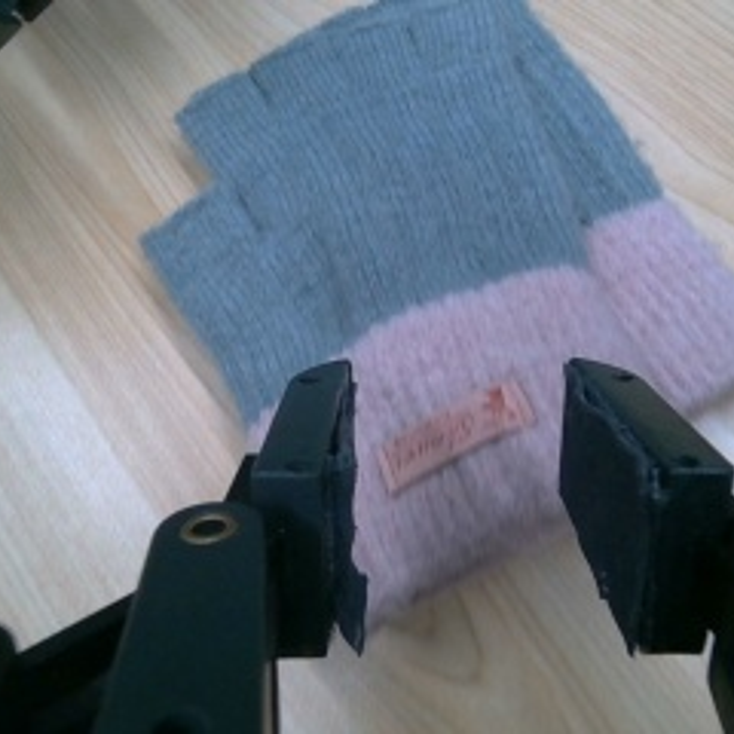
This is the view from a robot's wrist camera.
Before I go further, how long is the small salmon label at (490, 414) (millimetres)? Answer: 32 millimetres
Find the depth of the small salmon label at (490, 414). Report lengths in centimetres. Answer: 13.5 centimetres
